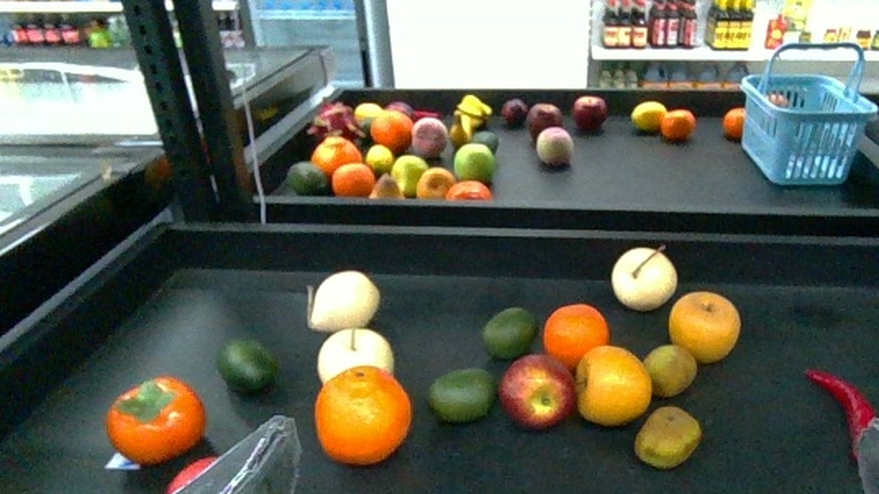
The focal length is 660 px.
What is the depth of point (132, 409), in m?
0.65
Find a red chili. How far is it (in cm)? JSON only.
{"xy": [860, 412], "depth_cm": 70.0}
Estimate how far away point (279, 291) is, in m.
0.96
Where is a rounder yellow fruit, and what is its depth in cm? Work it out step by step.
Position in the image: (612, 379)
Endpoints: (614, 347), (614, 425)
Size in the image = 425 − 347 = 78 px
Real size ≈ 8.4 cm
Depth = focal length × real size / size in the image = 660 × 8.4 / 78 = 71.1 cm
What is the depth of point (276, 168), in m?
1.33
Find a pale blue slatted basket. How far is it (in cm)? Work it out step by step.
Position in the image: (802, 141)
Endpoints: (746, 114), (876, 114)
Size in the image = 876 − 746 = 130 px
Real size ≈ 26.2 cm
Depth = focal length × real size / size in the image = 660 × 26.2 / 130 = 133.0 cm
